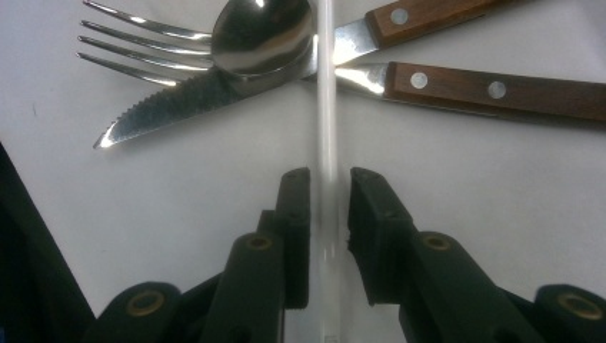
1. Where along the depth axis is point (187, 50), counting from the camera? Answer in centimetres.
about 11.8 centimetres
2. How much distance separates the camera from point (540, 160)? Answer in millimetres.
about 114 millimetres
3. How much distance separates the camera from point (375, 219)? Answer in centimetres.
about 7.2 centimetres
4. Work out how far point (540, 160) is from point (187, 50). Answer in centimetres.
about 13.9 centimetres
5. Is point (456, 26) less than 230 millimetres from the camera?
yep
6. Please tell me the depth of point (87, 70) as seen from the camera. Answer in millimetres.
about 123 millimetres
